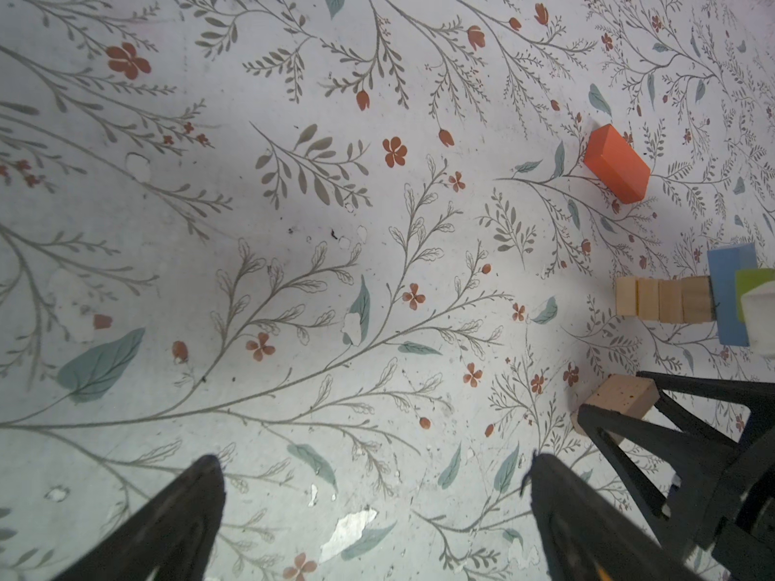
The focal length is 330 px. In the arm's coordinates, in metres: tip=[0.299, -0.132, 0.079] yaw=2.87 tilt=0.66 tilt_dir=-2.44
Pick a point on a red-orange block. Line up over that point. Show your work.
Red-orange block: at (613, 160)
Going straight down, the gripper lands at: (317, 404)
Gap right in the picture ≈ 0.229 m
Gap up in the picture ≈ 0.153 m
Picture right, in the arm's axes = (cos(yaw), sin(yaw)) = (cos(2.87), sin(2.87)) = (-0.963, 0.268)
Picture up, in the arm's axes = (-sin(yaw), cos(yaw)) = (-0.268, -0.963)
Move = gap right * picture right + gap up * picture up = 0.229 * (-0.963, 0.268) + 0.153 * (-0.268, -0.963) = (-0.262, -0.086) m
New position = tip + move = (0.299, -0.132) + (-0.262, -0.086) = (0.037, -0.218) m
Distance to move = sqrt((-0.262)^2 + (-0.086)^2) = 0.276 m
Lined up already (within 0.02 m)? 0.276 >= 0.02, so no
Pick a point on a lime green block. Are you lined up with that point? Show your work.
Lime green block: at (749, 277)
Going straight down, the gripper lands at: (317, 404)
Gap right in the picture ≈ 0.242 m
Gap up in the picture ≈ 0.062 m
Picture right, in the arm's axes = (cos(yaw), sin(yaw)) = (cos(2.87), sin(2.87)) = (-0.963, 0.268)
Picture up, in the arm's axes = (-sin(yaw), cos(yaw)) = (-0.268, -0.963)
Move = gap right * picture right + gap up * picture up = 0.242 * (-0.963, 0.268) + 0.062 * (-0.268, -0.963) = (-0.250, 0.005) m
New position = tip + move = (0.299, -0.132) + (-0.250, 0.005) = (0.049, -0.127) m
Distance to move = sqrt((-0.250)^2 + 0.005^2) = 0.250 m
Lined up (within 0.02 m)? 0.250 >= 0.02, so no
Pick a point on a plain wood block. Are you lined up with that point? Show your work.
Plain wood block: at (626, 283)
Going straight down, the gripper lands at: (317, 404)
Gap right in the picture ≈ 0.251 m
Gap up in the picture ≈ 0.064 m
Picture right, in the arm's axes = (cos(yaw), sin(yaw)) = (cos(2.87), sin(2.87)) = (-0.963, 0.268)
Picture up, in the arm's axes = (-sin(yaw), cos(yaw)) = (-0.268, -0.963)
Move = gap right * picture right + gap up * picture up = 0.251 * (-0.963, 0.268) + 0.064 * (-0.268, -0.963) = (-0.259, 0.006) m
New position = tip + move = (0.299, -0.132) + (-0.259, 0.006) = (0.040, -0.126) m
Distance to move = sqrt((-0.259)^2 + 0.006^2) = 0.259 m
Lined up (within 0.02 m)? 0.259 >= 0.02, so no
